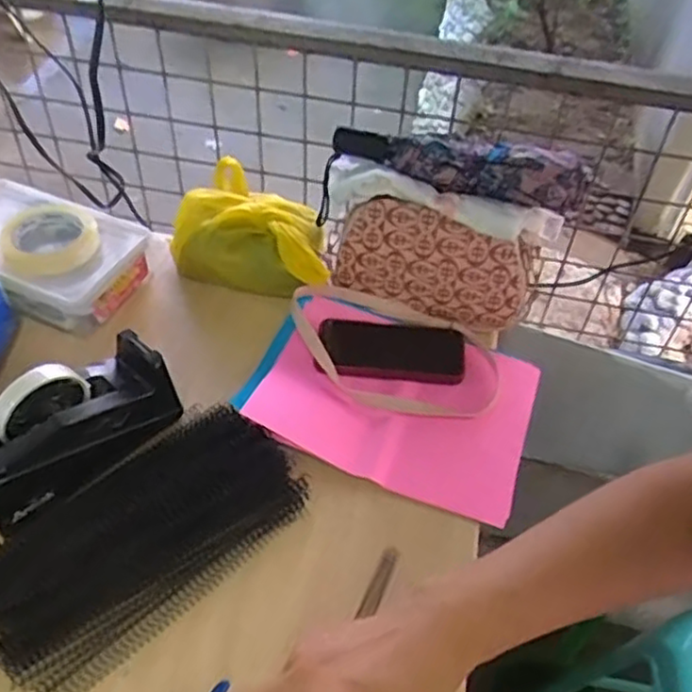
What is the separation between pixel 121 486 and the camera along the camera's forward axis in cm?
64.1

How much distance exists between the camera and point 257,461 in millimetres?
677

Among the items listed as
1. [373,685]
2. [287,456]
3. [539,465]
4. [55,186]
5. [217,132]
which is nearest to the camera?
[373,685]

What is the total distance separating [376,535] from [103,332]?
41.0cm

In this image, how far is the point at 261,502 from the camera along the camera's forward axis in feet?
2.165

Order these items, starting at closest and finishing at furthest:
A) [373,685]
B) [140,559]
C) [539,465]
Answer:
[373,685]
[140,559]
[539,465]

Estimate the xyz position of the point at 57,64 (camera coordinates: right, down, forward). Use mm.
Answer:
(-341, -332, 822)

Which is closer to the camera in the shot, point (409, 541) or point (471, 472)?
point (409, 541)

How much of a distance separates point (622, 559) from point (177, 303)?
0.620 m

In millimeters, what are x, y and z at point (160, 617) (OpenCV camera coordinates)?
(-156, 229, 588)

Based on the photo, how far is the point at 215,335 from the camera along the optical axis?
0.836 m

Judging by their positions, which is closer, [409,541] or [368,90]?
[409,541]

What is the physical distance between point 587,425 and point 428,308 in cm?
36.4

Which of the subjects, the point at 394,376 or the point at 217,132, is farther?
the point at 217,132

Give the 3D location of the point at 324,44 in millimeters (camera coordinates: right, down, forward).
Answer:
(-22, -318, 736)

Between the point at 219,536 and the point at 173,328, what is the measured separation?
0.947 ft

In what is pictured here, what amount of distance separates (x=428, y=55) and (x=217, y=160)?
0.314 meters

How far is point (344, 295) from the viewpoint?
0.857 m

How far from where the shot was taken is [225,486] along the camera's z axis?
661 millimetres

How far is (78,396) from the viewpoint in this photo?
0.654 metres

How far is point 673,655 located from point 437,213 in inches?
24.52

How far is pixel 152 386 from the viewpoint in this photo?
2.272 ft

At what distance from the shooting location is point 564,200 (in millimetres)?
745
